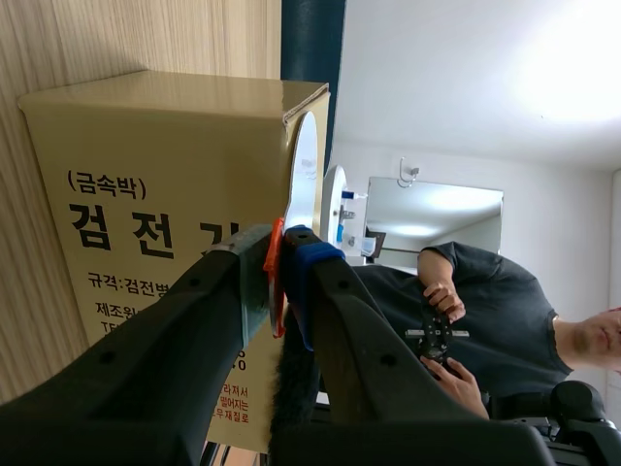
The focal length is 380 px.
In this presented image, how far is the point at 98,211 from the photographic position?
15.2 centimetres

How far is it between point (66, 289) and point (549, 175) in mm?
3187

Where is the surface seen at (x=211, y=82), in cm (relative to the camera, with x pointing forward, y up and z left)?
(18.9, 7.4, 5.3)

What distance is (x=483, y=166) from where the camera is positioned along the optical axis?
111.33 inches

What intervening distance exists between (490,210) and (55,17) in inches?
125.34

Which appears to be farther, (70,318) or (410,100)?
(410,100)

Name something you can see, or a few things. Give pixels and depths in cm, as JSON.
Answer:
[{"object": "box", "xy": [147, 194], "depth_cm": 14.4}, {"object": "person", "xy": [490, 321], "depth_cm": 101.4}, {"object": "disc", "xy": [303, 185], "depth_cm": 14.9}]

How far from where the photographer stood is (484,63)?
1.80 metres

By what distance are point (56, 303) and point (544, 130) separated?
8.849ft

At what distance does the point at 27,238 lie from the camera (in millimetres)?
151

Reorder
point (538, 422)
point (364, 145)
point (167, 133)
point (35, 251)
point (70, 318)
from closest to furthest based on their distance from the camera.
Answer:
1. point (167, 133)
2. point (35, 251)
3. point (70, 318)
4. point (538, 422)
5. point (364, 145)

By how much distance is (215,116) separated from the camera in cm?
12.6

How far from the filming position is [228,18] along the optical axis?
320mm

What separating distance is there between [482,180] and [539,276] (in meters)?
0.80

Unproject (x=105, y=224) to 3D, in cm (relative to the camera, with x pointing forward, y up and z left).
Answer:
(15.4, 0.2, 8.6)

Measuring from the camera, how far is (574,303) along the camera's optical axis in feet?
8.62

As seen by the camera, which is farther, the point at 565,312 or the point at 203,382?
the point at 565,312

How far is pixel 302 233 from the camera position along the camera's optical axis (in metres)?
0.12
